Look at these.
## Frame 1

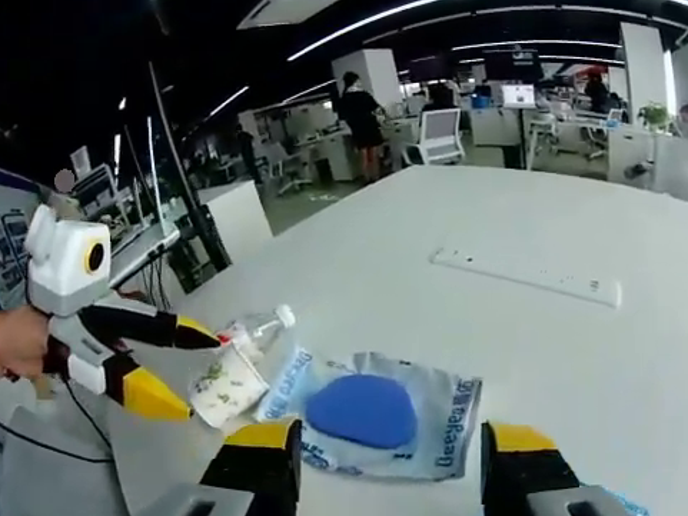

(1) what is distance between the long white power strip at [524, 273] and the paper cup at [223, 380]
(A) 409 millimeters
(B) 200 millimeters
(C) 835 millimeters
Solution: (A)
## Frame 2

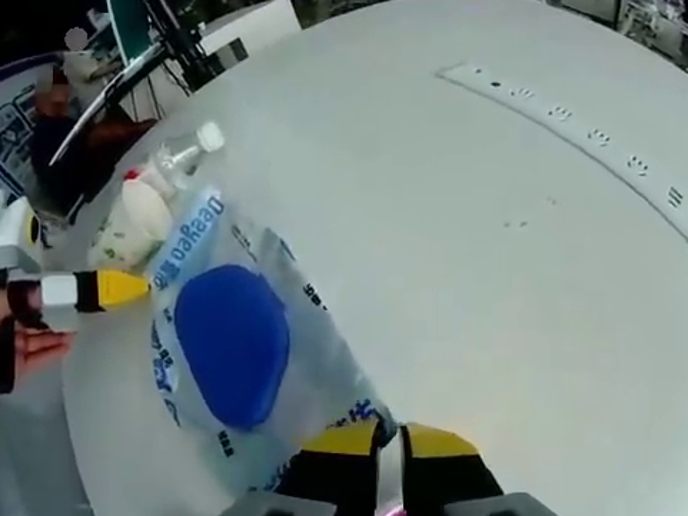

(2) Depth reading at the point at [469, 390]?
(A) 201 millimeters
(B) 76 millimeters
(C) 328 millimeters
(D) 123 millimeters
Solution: (D)
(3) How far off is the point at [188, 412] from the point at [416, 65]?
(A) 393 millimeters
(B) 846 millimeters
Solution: (A)
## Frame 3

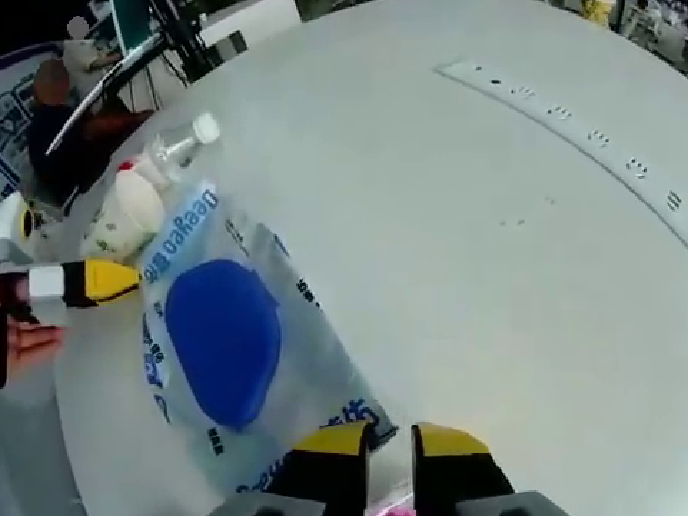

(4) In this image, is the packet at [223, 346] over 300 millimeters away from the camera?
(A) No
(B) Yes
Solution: (A)
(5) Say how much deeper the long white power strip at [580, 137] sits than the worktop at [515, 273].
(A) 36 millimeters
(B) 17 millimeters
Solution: (A)
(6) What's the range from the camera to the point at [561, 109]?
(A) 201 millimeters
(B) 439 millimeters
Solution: (A)
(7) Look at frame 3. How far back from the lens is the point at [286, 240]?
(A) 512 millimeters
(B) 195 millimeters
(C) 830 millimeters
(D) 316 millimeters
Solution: (B)
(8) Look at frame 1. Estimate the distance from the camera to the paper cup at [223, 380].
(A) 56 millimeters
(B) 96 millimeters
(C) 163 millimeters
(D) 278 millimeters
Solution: (D)
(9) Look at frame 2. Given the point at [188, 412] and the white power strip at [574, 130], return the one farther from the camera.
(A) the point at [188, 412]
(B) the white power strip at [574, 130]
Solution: (B)
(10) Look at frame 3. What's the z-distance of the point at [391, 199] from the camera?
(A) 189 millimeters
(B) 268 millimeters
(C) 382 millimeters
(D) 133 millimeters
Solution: (A)
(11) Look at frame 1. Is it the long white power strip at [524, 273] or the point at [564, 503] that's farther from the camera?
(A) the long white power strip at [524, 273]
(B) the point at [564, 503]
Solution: (A)
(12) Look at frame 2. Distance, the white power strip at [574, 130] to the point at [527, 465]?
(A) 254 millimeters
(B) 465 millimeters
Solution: (A)
